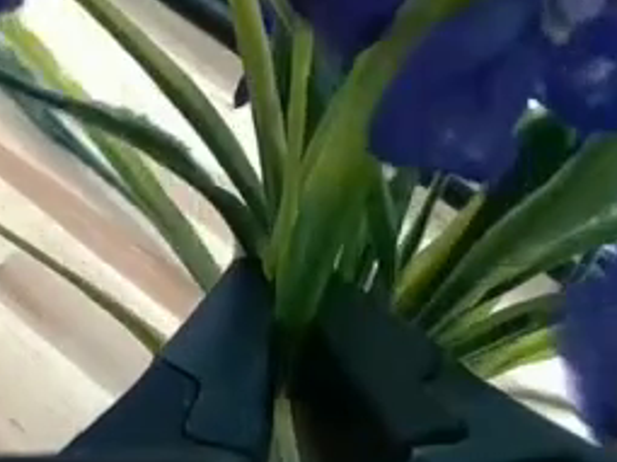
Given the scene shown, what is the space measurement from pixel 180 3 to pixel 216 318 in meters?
0.365

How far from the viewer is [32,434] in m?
0.302

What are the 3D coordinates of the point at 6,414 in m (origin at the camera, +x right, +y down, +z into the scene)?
(-0.118, 0.072, 0.302)

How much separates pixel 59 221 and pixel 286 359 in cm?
27.5

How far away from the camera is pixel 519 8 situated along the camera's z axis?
0.073 metres

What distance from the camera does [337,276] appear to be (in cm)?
9.7

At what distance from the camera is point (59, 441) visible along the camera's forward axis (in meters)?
0.304

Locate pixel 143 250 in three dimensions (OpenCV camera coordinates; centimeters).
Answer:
(-7.5, 0.9, 35.3)

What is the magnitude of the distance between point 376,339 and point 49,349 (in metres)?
0.266

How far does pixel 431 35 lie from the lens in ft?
0.247

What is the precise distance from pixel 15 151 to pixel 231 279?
29.0cm

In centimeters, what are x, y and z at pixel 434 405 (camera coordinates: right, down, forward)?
(1.0, 1.4, 6.8)

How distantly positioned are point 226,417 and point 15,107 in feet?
1.102

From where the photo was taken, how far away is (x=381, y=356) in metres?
0.077

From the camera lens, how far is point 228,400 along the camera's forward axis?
2.63 inches

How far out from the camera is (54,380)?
1.028ft

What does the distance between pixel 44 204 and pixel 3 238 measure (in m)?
0.025

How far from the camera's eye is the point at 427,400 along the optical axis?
0.227ft
